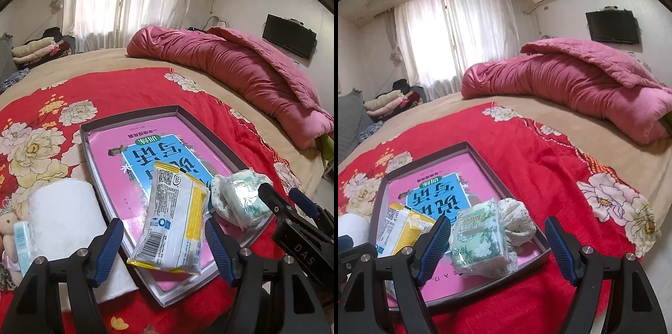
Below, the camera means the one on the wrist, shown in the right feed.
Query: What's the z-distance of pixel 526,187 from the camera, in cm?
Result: 24 centimeters
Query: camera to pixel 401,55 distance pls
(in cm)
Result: 172 centimeters
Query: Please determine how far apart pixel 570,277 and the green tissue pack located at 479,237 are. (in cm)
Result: 9 centimeters
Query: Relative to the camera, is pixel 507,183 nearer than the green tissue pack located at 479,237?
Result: No
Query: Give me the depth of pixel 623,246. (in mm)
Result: 150 millimeters
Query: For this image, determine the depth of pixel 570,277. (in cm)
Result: 6 centimeters
